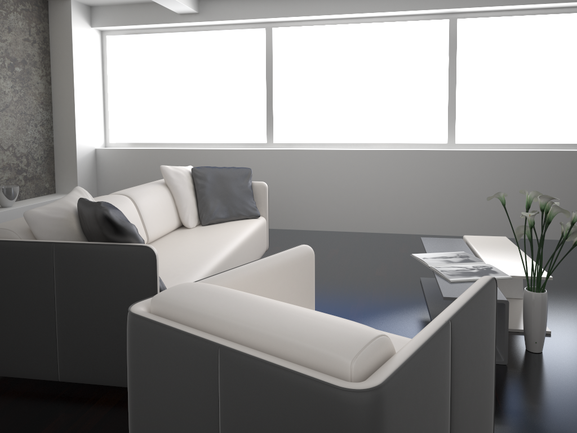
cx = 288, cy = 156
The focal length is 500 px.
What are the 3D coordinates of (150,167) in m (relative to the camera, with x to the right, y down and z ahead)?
(-1.58, 0.12, 5.68)

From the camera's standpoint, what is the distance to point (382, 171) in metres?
5.14

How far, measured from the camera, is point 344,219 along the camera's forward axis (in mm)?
5254

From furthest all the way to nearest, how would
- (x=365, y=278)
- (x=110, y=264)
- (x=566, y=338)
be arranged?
(x=365, y=278), (x=566, y=338), (x=110, y=264)

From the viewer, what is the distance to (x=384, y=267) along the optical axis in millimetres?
3952

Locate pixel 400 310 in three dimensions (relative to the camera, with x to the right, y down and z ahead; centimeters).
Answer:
(69, 94, 304)

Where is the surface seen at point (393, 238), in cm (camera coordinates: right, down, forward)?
(104, 81, 492)

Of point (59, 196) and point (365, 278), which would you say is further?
point (59, 196)

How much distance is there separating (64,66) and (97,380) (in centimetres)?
418

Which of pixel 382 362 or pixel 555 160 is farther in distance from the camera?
pixel 555 160

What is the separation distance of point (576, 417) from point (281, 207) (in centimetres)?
368

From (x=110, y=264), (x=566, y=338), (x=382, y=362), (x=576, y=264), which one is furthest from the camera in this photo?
(x=576, y=264)

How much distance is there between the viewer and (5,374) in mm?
2179

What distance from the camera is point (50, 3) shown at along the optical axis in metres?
5.40

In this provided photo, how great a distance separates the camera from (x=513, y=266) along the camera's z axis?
113 inches

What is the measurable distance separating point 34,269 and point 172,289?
1073mm

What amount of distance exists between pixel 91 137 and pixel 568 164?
16.6ft

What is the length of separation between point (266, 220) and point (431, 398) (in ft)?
10.1

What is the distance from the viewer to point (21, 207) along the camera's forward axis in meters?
4.66

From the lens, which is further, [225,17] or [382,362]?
[225,17]

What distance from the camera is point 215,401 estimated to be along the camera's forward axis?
113 cm

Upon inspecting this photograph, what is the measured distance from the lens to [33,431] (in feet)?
6.14

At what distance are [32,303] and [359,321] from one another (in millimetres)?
1725
